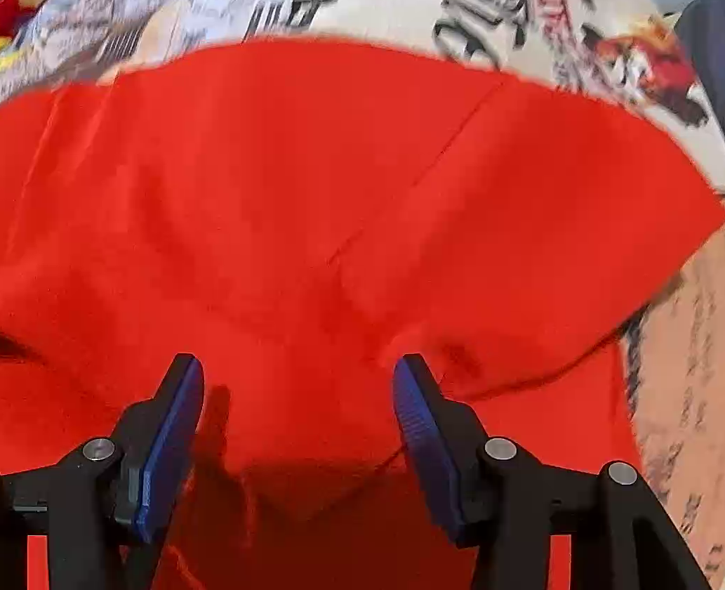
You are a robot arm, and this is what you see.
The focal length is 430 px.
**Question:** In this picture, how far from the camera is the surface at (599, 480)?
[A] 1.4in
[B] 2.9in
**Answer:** [B]

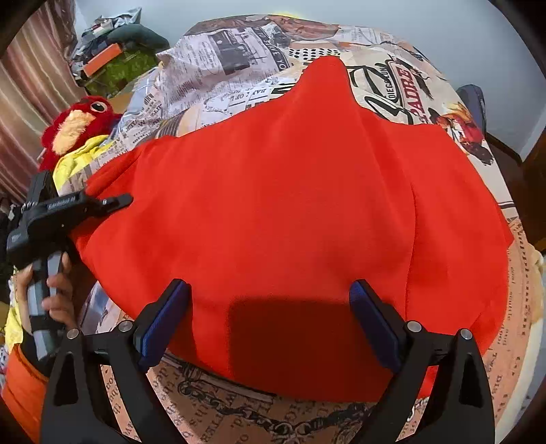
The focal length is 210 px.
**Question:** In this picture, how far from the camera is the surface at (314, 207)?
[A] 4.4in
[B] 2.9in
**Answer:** [A]

